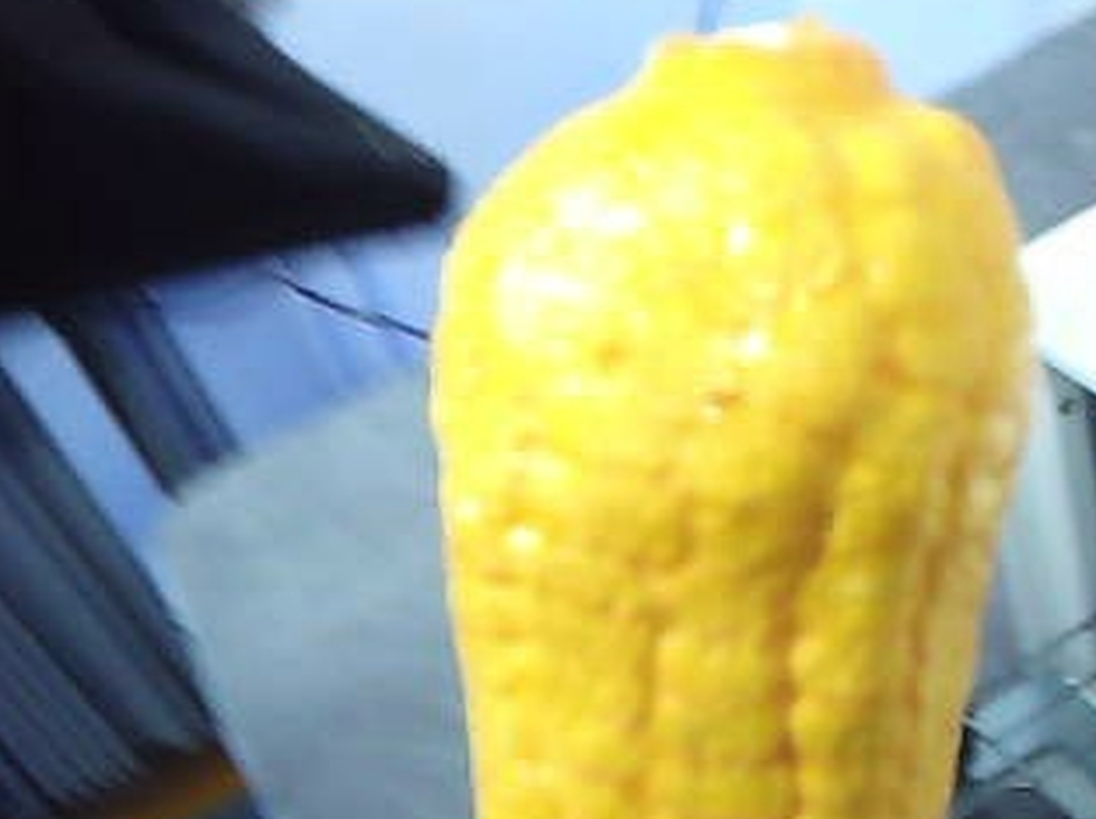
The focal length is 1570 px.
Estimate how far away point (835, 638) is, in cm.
9.4
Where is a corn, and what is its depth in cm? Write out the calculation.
Position in the image: (733, 715)
Edges: (472, 775), (957, 729)
Size in pixels = √((957 − 472)² + (775 − 729)²) = 487 px
Physical size ≈ 3.2 cm
Distance from the camera = focal length × physical size ÷ size in pixels = 1570 × 3.2 ÷ 487 = 10.3 cm
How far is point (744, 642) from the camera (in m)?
0.093
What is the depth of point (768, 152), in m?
0.089
